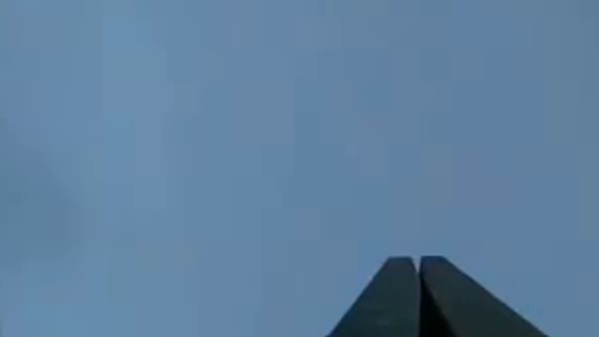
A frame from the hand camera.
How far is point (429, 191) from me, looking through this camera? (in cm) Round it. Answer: 36 cm
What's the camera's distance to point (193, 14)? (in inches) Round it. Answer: 18 in
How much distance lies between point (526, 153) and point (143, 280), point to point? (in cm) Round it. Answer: 24 cm
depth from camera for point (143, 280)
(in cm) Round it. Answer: 41 cm
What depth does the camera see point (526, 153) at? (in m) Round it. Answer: 0.34 m
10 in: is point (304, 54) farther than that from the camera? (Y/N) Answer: Y
